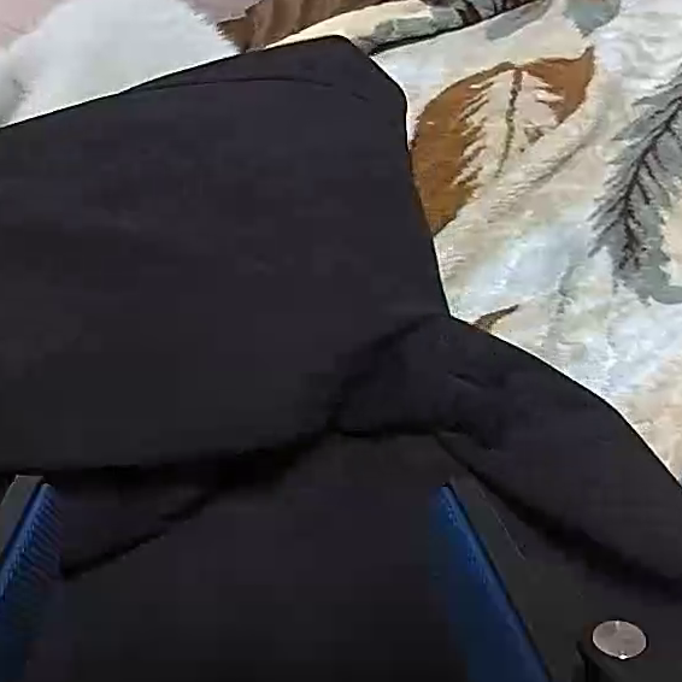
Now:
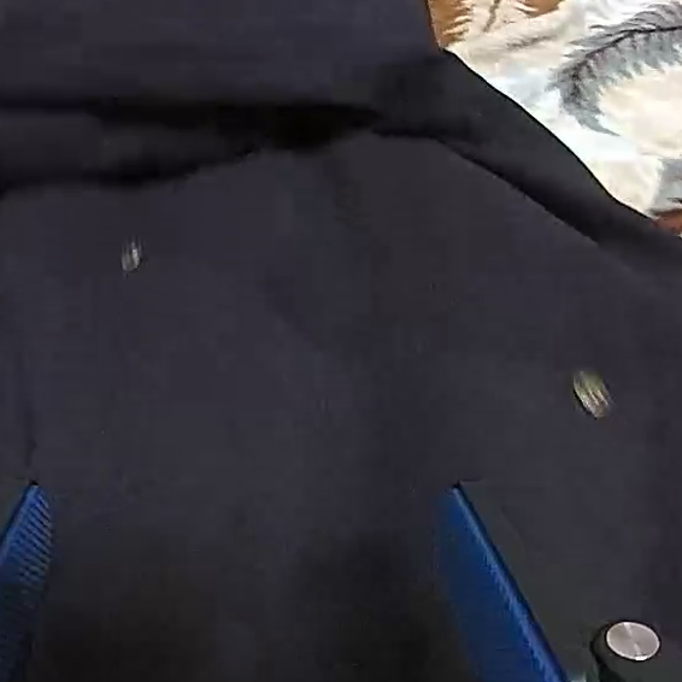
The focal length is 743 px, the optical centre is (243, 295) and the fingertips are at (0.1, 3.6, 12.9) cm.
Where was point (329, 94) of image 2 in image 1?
[290, 423]
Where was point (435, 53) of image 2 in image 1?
[419, 311]
